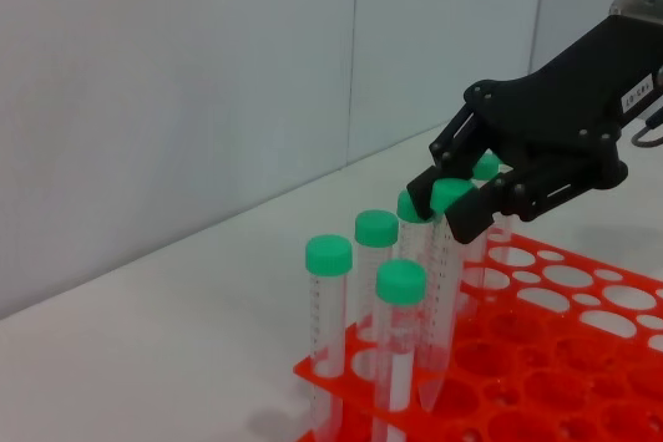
Left or right: which way does the test tube rack at (588,364) travel to reach the green cap at (400,277) in this shot?
Left
is a 4 centimeters opening between the fingers too small for the green cap at (400,277)? Yes or no?
No
Hey, in this wrist-cam shot, is the test tube rack at (588,364) down or up from the green cap at (400,277)?
Down
